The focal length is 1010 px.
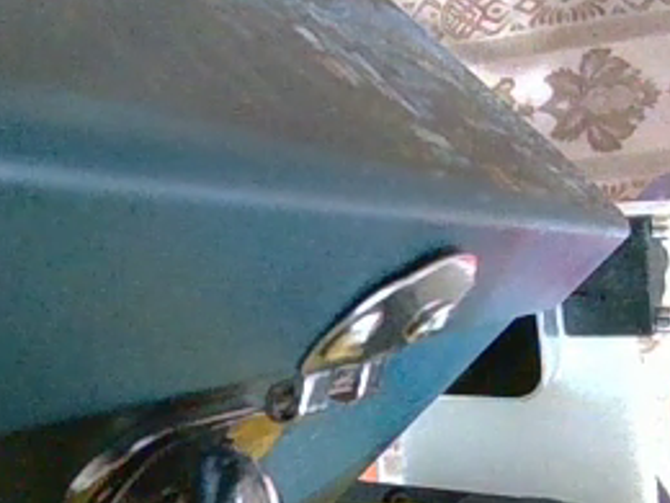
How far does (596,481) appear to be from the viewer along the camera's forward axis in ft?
0.663

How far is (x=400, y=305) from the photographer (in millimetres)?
93

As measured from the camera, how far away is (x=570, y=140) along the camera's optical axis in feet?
2.259

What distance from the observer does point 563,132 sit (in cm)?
68.9

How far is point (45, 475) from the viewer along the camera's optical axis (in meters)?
0.076

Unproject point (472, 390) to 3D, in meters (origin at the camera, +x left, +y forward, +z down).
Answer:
(-0.026, 0.201, 0.027)

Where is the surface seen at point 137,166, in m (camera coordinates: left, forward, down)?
(0.011, 0.054, -0.005)

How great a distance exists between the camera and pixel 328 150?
74mm

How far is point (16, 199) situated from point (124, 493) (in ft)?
0.133

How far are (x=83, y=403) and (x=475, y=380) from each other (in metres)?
0.143

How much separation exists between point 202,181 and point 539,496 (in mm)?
161

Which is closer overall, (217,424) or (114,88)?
(114,88)

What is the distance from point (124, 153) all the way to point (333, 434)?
0.069m

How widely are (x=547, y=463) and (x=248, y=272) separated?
148 mm

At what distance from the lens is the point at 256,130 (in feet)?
0.219

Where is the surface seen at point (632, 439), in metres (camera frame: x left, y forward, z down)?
(-0.057, 0.202, 0.036)

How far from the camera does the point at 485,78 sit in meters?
0.699

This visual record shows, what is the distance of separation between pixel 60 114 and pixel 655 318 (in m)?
0.165

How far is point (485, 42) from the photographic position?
697 millimetres
